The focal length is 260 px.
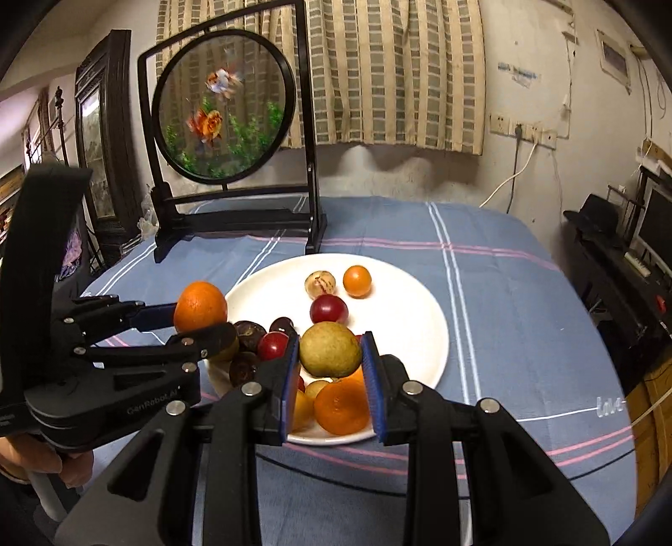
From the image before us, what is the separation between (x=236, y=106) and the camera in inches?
13.53

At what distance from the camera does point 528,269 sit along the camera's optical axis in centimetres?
32.8

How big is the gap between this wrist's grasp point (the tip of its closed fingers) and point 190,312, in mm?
97

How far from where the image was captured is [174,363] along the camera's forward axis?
9.4 centimetres

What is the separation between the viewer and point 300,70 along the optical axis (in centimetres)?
29.9

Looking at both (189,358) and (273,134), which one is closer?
(189,358)

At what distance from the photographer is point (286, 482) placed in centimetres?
15.4

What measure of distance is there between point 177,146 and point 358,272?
16.59 inches

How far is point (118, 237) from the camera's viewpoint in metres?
1.217

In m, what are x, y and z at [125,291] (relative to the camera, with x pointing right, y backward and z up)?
(-0.385, -0.366, -0.033)

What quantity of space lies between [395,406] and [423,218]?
0.464 m

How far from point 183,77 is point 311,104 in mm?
257

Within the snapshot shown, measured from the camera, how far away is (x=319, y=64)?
682 millimetres

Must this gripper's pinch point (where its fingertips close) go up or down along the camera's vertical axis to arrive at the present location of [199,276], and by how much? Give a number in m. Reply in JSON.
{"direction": "up", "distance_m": 0.032}

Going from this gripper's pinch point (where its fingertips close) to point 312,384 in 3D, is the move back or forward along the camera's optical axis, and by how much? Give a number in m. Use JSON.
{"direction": "forward", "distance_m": 0.081}

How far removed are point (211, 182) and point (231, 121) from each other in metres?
0.123

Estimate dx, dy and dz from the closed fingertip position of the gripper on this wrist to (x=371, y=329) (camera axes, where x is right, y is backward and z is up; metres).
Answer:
(0.042, -0.154, -0.026)

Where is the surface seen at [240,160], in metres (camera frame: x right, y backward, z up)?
(-0.162, -0.402, 0.199)

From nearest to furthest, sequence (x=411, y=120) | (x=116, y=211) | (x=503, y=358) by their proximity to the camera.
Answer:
(x=503, y=358), (x=411, y=120), (x=116, y=211)

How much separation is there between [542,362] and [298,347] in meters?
0.271

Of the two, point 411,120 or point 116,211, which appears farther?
point 116,211

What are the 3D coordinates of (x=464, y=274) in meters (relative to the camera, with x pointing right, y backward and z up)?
(0.189, -0.335, -0.001)

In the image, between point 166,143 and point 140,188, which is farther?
point 140,188

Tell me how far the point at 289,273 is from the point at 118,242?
1.611 metres

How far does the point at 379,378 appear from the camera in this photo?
84 mm

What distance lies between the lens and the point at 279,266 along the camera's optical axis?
0.349m

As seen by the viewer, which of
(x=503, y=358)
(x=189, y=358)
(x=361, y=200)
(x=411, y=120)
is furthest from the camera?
(x=411, y=120)
